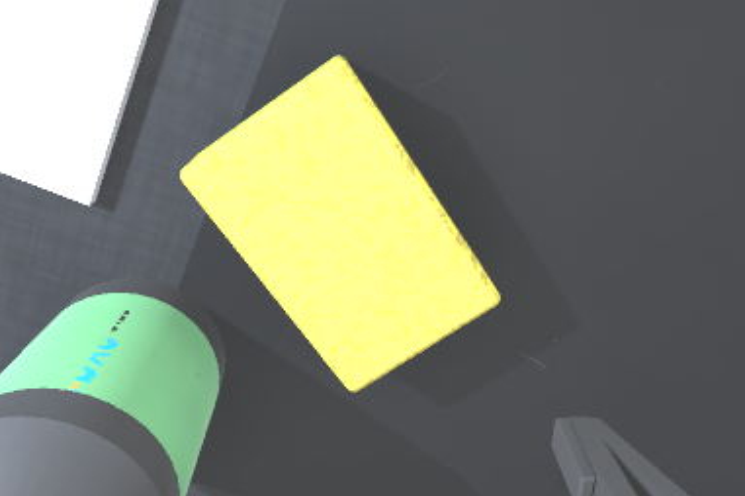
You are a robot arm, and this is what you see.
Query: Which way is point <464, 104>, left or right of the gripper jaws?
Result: right
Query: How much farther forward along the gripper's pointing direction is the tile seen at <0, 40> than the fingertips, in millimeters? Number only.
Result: 129
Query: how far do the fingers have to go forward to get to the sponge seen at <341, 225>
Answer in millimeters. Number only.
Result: 101
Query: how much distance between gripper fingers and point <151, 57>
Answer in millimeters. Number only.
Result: 156
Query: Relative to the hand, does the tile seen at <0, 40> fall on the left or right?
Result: left
